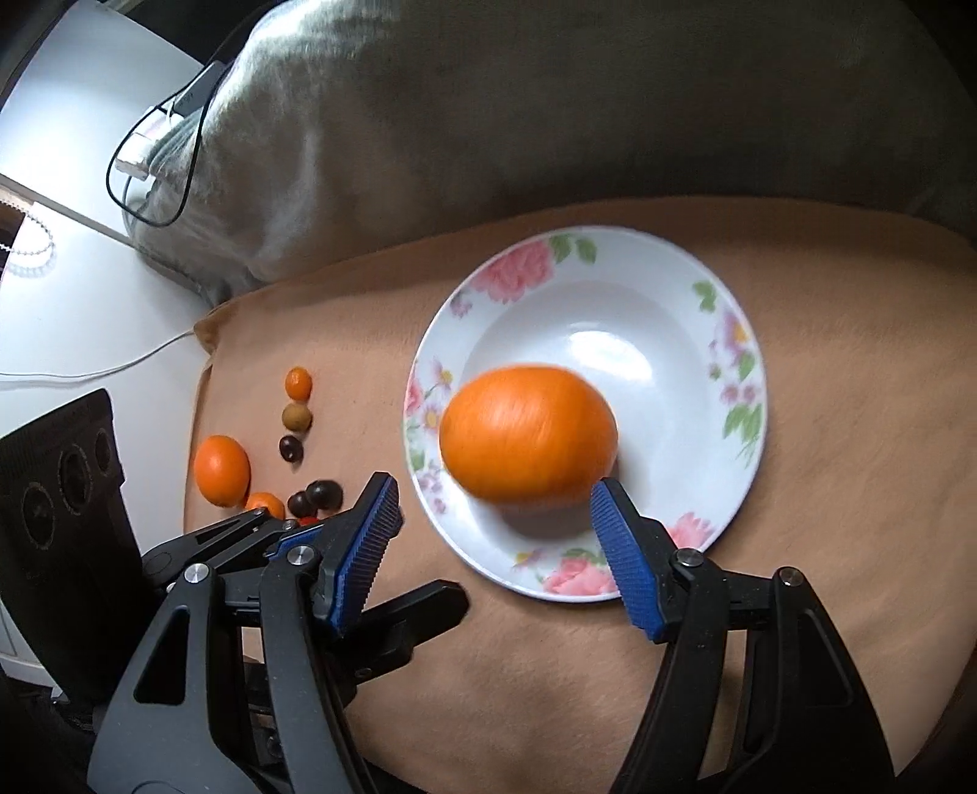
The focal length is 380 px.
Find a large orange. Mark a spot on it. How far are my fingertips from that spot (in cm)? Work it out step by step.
Where the fingertips would meet: pixel (493, 490), depth ≈ 12.9 cm
Large orange: pixel (528, 434), depth ≈ 12.3 cm
Ahead = object depth − fingertip depth = 12.3 − 12.9 = -0.6 cm
Right of the fingertips ≈ 1.1 cm
Down from the fingertips ≈ -2.1 cm
Total distance = √(ahead² + right² + down²) = √((-0.6)² + 1.1² + (-2.1)²) = 2.4 cm
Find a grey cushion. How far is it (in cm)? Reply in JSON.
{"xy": [489, 103], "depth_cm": 13.2}
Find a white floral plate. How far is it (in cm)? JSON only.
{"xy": [684, 317], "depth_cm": 15.7}
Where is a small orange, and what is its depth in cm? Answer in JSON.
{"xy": [221, 470], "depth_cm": 29.5}
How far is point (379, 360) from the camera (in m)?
0.27
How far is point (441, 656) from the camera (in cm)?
19.0
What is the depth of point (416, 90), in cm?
12.3
